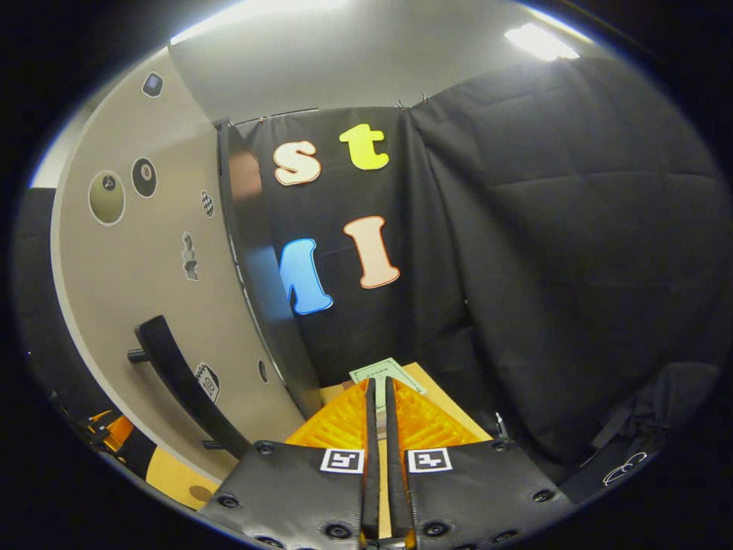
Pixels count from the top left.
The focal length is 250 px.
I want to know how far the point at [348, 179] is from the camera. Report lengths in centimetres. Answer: 93.4
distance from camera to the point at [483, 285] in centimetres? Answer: 88.9
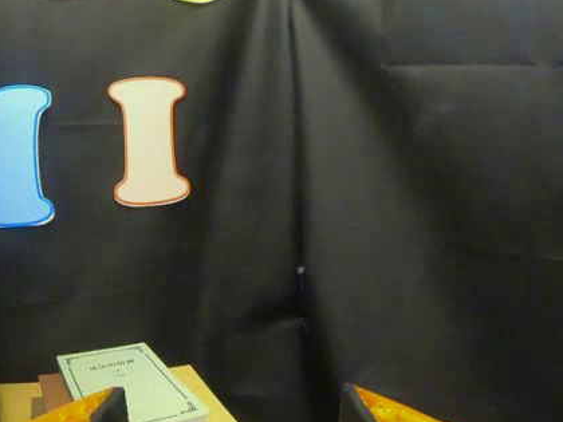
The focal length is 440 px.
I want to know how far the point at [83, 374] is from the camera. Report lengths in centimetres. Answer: 56.8
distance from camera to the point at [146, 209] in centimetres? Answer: 85.1
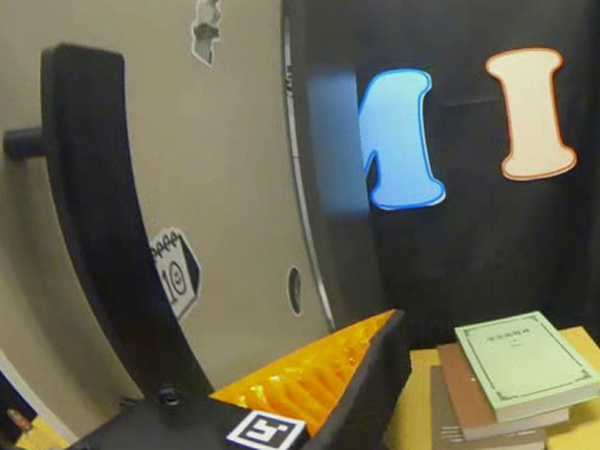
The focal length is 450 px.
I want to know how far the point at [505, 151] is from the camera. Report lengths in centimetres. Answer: 80.3
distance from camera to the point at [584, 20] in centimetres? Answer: 69.0
